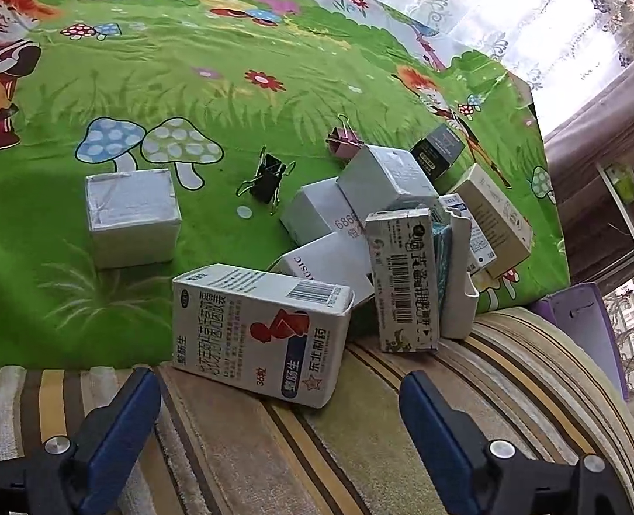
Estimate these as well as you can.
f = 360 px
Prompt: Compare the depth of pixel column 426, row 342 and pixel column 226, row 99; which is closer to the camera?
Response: I'd say pixel column 426, row 342.

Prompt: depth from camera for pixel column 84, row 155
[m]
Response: It's 0.185 metres away.

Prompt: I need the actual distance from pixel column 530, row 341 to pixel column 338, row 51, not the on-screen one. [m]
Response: Roughly 0.430 metres in a straight line.

